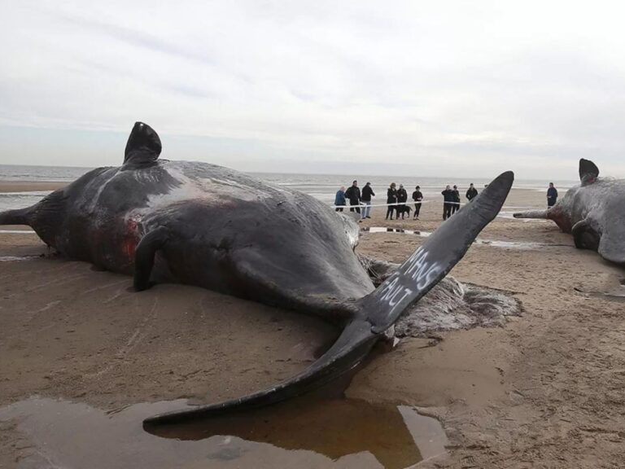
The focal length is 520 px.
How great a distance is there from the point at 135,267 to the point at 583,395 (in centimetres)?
437

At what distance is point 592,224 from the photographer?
10.3m

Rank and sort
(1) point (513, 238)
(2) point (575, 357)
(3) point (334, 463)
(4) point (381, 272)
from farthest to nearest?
(1) point (513, 238) > (4) point (381, 272) > (2) point (575, 357) > (3) point (334, 463)

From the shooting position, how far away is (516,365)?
3.93 metres

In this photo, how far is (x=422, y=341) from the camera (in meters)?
4.36

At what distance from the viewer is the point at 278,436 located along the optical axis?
3.02 m

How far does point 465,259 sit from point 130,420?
7439mm

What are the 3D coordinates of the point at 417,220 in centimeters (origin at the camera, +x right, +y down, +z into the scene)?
(393, -53, 1927)

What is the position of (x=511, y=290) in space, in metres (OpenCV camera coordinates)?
(2.58, 0.72, 6.60)

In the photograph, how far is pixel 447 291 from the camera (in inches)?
224

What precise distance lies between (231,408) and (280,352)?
110 centimetres

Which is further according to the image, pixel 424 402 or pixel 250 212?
pixel 250 212

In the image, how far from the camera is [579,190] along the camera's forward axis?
12252 millimetres

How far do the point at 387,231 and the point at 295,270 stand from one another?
10691 mm

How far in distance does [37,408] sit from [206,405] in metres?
1.09

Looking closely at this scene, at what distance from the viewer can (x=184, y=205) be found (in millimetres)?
5658

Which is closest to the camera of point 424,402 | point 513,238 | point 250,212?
point 424,402

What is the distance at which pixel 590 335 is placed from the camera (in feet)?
15.2

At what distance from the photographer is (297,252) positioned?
15.4 ft

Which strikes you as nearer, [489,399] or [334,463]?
[334,463]

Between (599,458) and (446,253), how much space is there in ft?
4.79

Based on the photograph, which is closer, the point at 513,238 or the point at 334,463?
the point at 334,463

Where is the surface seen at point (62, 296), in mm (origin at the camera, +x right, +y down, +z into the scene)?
(-2730, 681, 5797)
